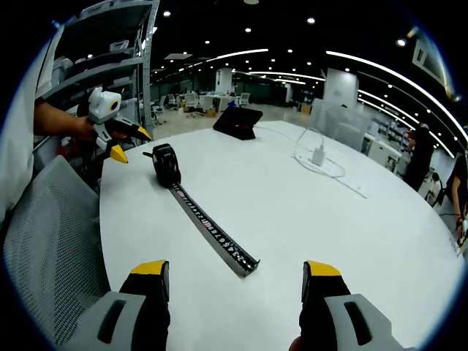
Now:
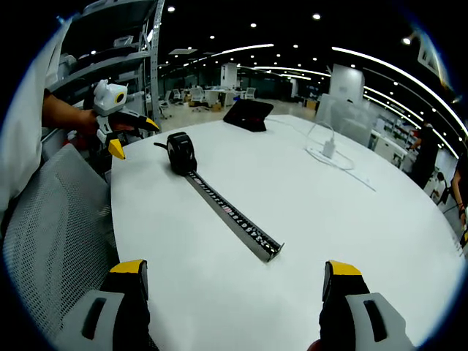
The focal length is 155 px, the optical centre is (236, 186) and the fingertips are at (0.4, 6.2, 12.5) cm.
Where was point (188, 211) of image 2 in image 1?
[171, 223]
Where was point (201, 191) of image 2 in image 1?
[183, 204]
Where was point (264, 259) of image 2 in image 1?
[240, 274]
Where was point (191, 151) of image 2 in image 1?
[174, 163]
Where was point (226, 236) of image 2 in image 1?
[204, 249]
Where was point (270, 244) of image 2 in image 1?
[246, 259]
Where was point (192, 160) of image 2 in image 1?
[176, 172]
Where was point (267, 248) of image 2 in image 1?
[243, 264]
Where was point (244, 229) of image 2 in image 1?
[221, 245]
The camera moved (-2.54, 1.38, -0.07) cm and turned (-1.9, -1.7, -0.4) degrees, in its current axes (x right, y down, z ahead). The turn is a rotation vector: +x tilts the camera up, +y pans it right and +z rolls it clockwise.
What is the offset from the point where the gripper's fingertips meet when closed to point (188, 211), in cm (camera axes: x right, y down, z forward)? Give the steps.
Same point in image 1: (171, 223)
Lens distortion: too large to triangulate
Estimated depth ≈ 24.3 cm
Right of the camera ≈ -7.8 cm
Down from the camera ≈ 4.1 cm
Offset = (right, down, depth) - fingertips = (-7.8, 4.1, 24.3) - (0.4, 6.2, 12.5) = (-8.2, -2.1, 11.8) cm
Between the fingers? no
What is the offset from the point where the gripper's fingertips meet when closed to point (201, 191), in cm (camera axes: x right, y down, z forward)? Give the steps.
Same point in image 1: (183, 204)
Lens distortion: too large to triangulate
Estimated depth ≈ 27.6 cm
Right of the camera = (x - centre x) · depth / focal length = (201 - 236) · 27.6 / 155 = -6.2 cm
Down from the camera = (y - centre y) · depth / focal length = (191 - 186) · 27.6 / 155 = 0.9 cm
Offset = (right, down, depth) - fingertips = (-6.2, 0.9, 27.6) - (0.4, 6.2, 12.5) = (-6.6, -5.3, 15.1) cm
Between the fingers? no
